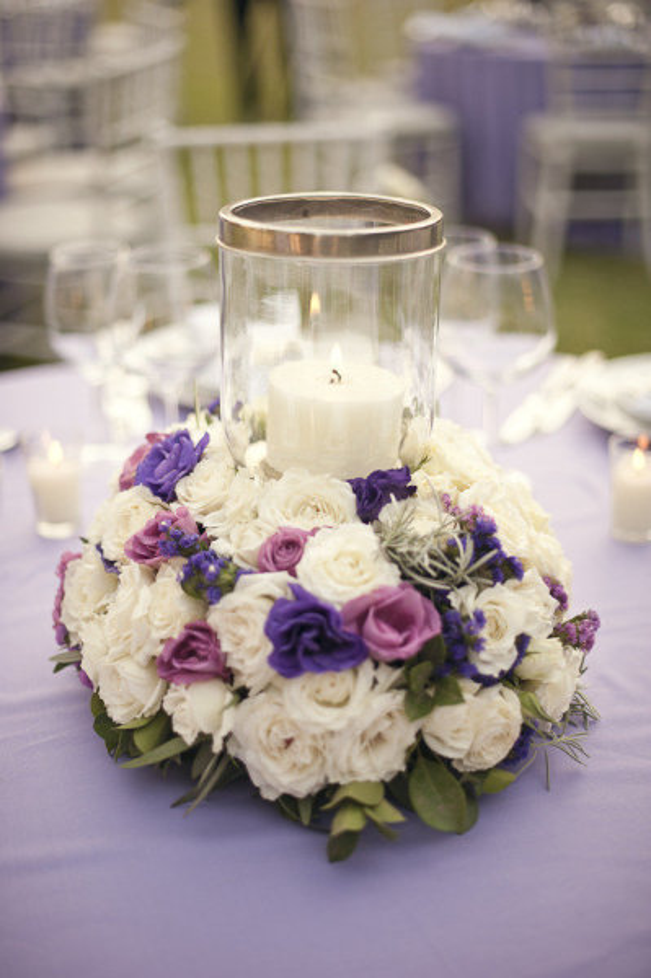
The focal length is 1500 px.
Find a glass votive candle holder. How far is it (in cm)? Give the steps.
Location: (54, 483)
Endpoints: (46, 432), (62, 538)
Size in the image = √((62 − 46)² + (538 − 432)²) = 107 px
Physical size ≈ 7.6 cm
Distance from the camera = focal length × physical size / size in the image = 1500 × 7.6 / 107 = 106.5 cm
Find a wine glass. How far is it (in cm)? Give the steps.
Location: (87, 310)
Endpoints: (82, 240), (105, 434)
Size in the image = √((105 − 82)² + (434 − 240)²) = 195 px
Physical size ≈ 15.8 cm
Distance from the camera = focal length × physical size / size in the image = 1500 × 15.8 / 195 = 121.5 cm
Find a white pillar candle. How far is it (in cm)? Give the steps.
Location: (333, 418)
Endpoints: (268, 414), (400, 421)
Size in the image = √((400 − 268)² + (421 − 414)²) = 132 px
Physical size ≈ 7.5 cm
Distance from the camera = focal length × physical size / size in the image = 1500 × 7.5 / 132 = 85.2 cm
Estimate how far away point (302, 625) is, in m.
0.772
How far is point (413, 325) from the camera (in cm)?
86.2
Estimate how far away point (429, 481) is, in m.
0.843
